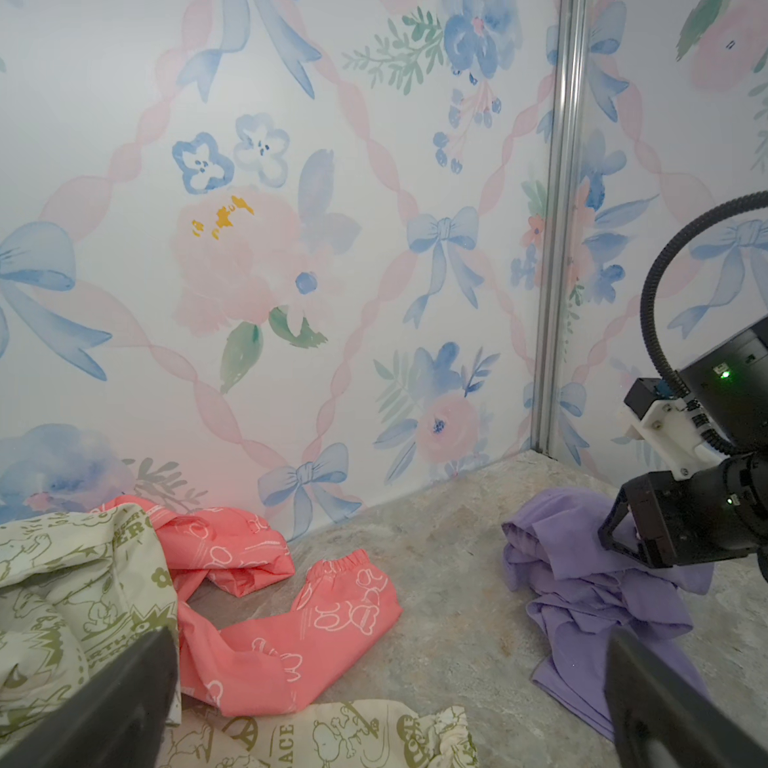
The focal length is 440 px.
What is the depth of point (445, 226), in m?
0.69
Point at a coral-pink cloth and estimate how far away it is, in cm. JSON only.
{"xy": [258, 667], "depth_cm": 37.7}
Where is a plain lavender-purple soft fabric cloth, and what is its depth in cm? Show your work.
Location: (599, 593)
Endpoints: (539, 625), (710, 579)
Size in the image = √((710 - 539)² + (625 - 579)²) = 177 px
Actual size ≈ 18.0 cm
Depth = focal length × actual size / size in the image = 440 × 18.0 / 177 = 44.7 cm
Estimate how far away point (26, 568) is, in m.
0.32
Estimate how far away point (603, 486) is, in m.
0.72
